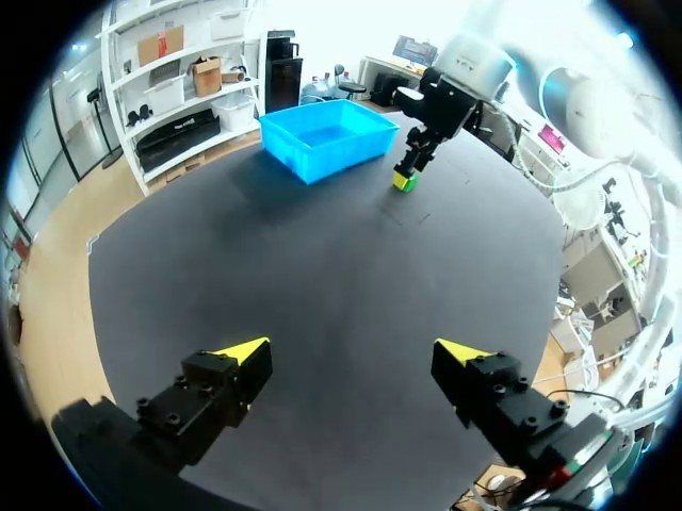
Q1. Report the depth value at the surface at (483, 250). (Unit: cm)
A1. Roughly 34.3 centimetres.

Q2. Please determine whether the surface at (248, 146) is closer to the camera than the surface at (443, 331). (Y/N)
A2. N.

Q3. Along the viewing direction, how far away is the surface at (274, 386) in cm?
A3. Roughly 19.0 centimetres.

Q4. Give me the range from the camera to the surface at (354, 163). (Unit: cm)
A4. Roughly 39.2 centimetres.

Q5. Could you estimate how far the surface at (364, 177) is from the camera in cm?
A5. Roughly 38.1 centimetres.

